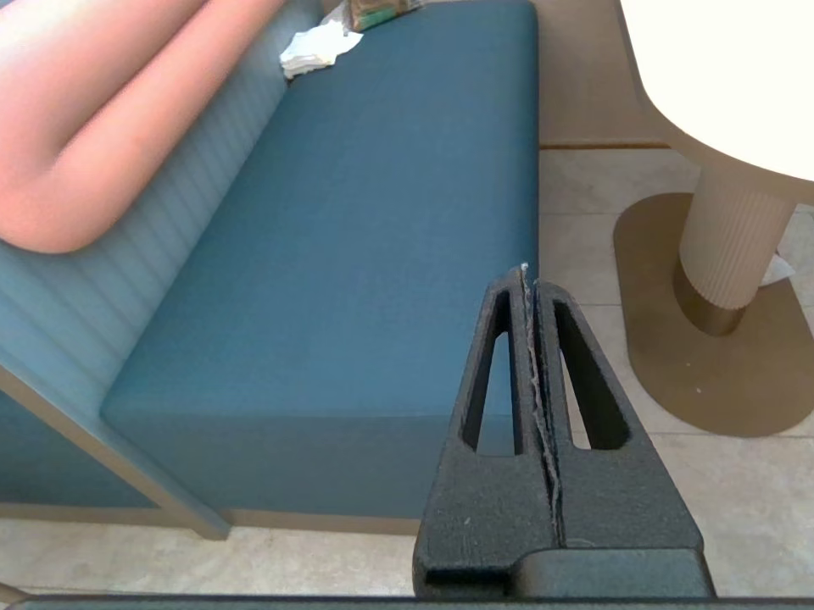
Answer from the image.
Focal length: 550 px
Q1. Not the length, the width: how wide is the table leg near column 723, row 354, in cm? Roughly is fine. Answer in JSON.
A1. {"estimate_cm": 40}

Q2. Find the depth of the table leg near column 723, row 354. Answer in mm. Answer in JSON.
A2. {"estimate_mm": 1170}

